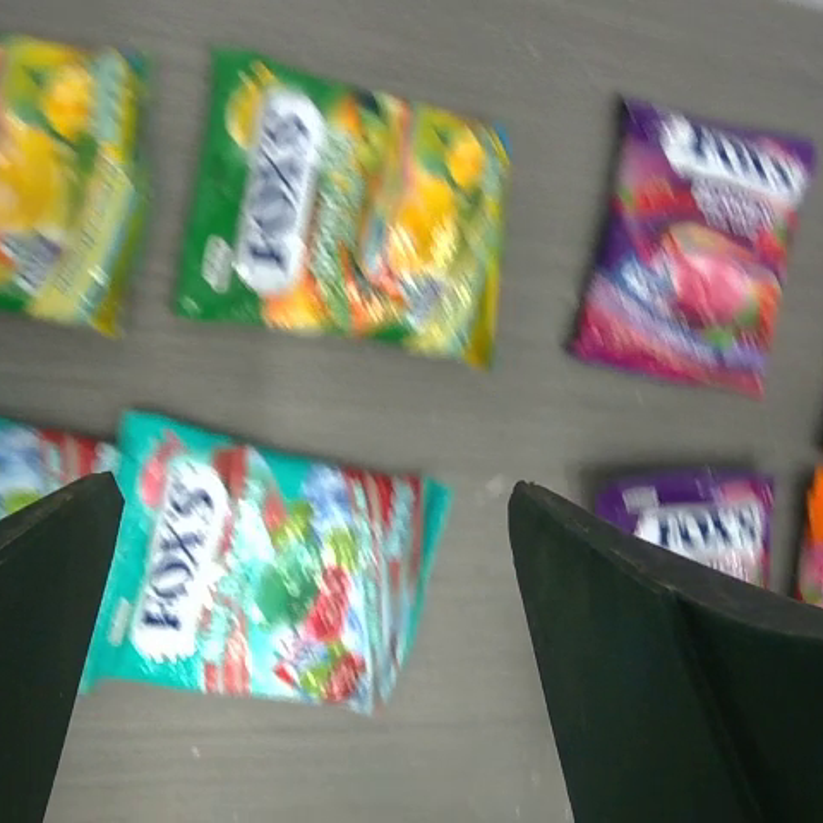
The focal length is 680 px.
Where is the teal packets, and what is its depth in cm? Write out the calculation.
Position in the image: (271, 566)
Edge pixels: (250, 695), (285, 452)
Size in pixels = √((285 − 250)² + (695 − 452)²) = 246 px
Physical size ≈ 12.9 cm
Distance = focal length × physical size ÷ size in pixels = 680 × 12.9 ÷ 246 = 35.7 cm
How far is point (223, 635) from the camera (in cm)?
34.4
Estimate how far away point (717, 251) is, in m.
0.389
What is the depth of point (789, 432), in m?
0.445
